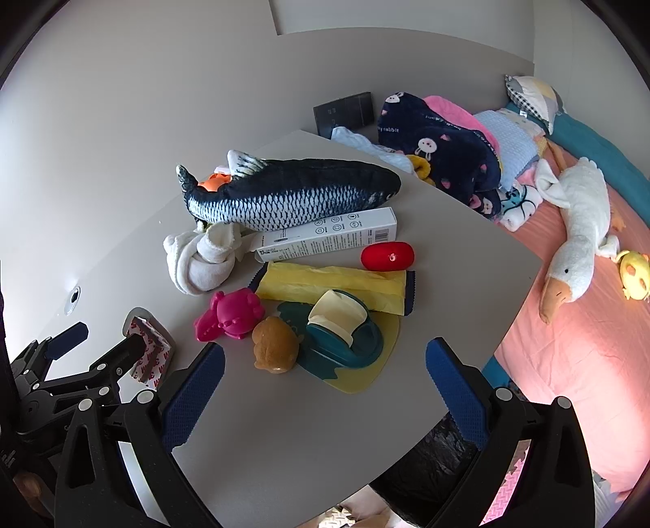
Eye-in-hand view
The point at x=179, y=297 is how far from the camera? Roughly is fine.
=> 25 cm.
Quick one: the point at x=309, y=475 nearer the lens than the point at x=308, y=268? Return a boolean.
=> True
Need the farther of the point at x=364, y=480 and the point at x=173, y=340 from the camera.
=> The point at x=173, y=340.
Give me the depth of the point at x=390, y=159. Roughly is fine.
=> 39 cm.
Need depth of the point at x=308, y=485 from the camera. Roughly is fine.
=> 14 cm.
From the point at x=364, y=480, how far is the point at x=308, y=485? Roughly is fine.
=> 4 cm.
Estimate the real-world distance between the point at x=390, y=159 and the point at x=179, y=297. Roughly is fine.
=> 39 cm.
